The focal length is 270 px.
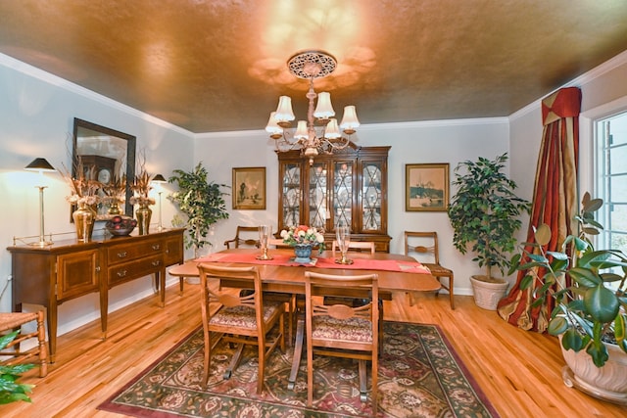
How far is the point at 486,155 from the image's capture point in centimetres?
387

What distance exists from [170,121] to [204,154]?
31.2 inches

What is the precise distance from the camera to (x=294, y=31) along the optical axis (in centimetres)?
192

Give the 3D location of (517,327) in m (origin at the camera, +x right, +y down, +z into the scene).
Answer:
(2.13, 1.24, 2.86)

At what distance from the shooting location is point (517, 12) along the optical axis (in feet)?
5.62

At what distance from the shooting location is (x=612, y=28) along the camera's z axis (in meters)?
1.89

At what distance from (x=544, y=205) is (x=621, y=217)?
1.87 feet

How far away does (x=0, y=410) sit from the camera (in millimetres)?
1695

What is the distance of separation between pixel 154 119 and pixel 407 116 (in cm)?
351

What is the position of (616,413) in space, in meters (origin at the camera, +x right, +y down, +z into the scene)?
(1.89, 1.28, 1.71)

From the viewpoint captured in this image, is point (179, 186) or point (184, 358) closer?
point (184, 358)

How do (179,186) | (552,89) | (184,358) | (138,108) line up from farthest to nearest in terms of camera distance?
(179,186), (138,108), (552,89), (184,358)

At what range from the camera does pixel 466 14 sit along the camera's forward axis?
1.73 metres

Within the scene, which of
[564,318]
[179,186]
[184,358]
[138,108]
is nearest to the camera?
[564,318]

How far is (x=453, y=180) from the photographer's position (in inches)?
156

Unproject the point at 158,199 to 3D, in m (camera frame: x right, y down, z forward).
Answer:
(-2.25, -0.14, 3.97)

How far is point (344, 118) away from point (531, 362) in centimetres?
254

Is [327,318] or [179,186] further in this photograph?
[179,186]

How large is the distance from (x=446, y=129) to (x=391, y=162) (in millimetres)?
884

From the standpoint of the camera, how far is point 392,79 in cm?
264

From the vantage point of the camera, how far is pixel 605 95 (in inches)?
92.6

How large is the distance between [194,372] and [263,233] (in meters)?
1.19

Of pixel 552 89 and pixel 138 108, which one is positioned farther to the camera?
pixel 138 108
